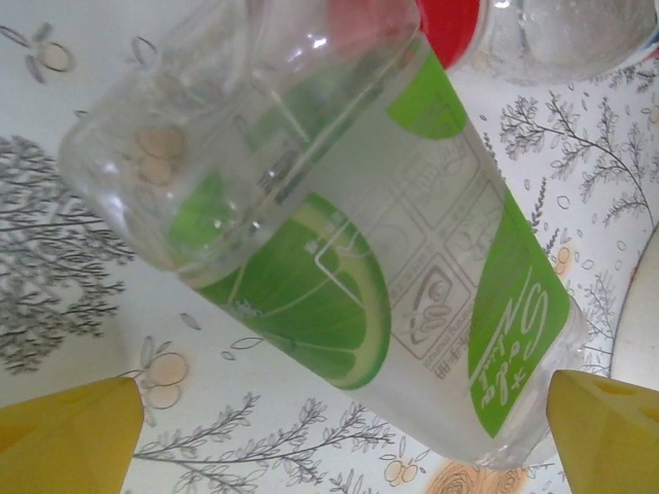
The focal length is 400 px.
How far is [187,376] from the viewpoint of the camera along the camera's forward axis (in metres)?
0.110

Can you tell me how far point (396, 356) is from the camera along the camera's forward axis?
8.0 cm

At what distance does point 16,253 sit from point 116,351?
3.2 cm

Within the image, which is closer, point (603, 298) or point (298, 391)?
point (298, 391)

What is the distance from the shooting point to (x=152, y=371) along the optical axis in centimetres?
10.5

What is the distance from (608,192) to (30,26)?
0.767 feet

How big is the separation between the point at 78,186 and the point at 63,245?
0.014 meters

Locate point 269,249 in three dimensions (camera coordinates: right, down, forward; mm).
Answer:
(-11, 0, 67)

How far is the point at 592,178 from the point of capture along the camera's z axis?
0.191 metres

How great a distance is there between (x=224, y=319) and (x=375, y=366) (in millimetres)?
51

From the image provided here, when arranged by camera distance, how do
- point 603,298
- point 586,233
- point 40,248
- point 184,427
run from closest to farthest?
point 40,248, point 184,427, point 586,233, point 603,298

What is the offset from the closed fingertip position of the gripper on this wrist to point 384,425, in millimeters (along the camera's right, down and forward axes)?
(18, 34, 60)

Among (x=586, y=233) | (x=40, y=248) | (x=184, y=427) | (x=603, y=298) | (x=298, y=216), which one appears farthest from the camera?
(x=603, y=298)

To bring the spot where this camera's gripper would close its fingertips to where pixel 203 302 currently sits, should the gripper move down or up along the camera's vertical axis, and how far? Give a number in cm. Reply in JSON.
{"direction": "up", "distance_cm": 2.0}

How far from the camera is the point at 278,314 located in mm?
72

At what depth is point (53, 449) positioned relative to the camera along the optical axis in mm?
68

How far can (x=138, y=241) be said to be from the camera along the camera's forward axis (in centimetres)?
9.6

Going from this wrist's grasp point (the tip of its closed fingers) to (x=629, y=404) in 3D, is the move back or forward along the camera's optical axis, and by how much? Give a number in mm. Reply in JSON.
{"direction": "back", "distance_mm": 22}

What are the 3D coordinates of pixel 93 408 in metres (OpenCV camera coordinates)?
(-0.048, 0.032, 0.079)

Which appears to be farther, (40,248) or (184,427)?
(184,427)

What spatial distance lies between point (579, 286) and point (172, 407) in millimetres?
197

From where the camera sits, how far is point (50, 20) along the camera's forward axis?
81 millimetres

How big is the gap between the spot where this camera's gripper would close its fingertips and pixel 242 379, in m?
0.039

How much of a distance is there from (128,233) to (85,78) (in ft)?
0.113

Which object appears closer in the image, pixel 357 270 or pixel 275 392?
pixel 357 270

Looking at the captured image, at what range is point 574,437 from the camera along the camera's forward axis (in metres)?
0.083

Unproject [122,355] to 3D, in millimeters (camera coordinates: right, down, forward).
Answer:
(-53, 27, 100)
